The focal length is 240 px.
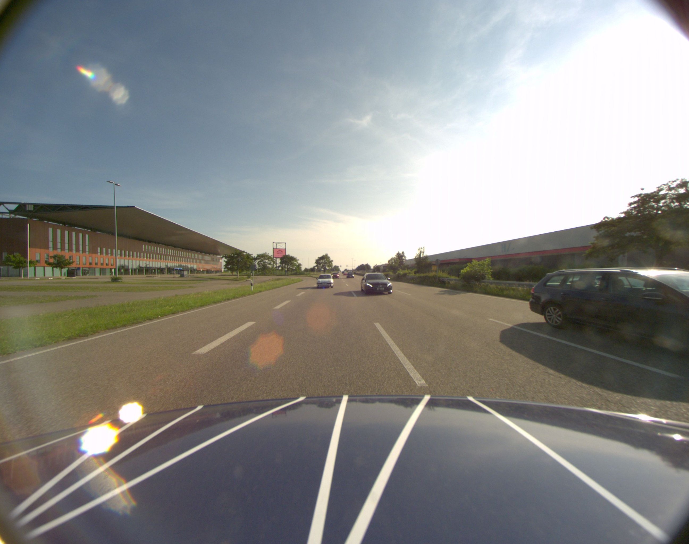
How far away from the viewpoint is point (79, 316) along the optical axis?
10.4m

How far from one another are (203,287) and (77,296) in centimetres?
1490

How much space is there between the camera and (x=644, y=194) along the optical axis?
992 inches

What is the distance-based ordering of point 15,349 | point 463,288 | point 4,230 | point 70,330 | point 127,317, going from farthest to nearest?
point 4,230 > point 463,288 > point 127,317 > point 70,330 > point 15,349

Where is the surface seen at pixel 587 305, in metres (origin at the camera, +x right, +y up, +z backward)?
(5.20, -0.67, -5.22)

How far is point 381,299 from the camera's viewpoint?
563 inches

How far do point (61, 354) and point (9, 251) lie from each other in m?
106

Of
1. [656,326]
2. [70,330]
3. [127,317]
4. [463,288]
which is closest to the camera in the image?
[656,326]

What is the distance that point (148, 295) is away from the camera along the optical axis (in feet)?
85.6

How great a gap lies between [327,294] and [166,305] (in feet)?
31.8

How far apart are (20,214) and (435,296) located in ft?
369

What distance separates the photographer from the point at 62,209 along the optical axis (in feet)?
231

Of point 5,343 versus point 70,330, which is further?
point 70,330

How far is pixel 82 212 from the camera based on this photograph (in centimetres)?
7189

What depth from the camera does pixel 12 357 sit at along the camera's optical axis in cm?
510

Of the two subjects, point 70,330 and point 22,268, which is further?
point 22,268

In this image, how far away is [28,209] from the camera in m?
68.8

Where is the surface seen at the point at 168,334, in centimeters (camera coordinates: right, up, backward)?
(-518, -175, -704)

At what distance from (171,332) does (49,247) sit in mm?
105896

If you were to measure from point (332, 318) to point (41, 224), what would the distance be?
108007 millimetres

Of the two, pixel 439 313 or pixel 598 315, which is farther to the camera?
pixel 439 313

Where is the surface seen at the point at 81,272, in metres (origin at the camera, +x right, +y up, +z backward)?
(-87.21, 0.85, -79.83)

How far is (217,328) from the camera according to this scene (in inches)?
303
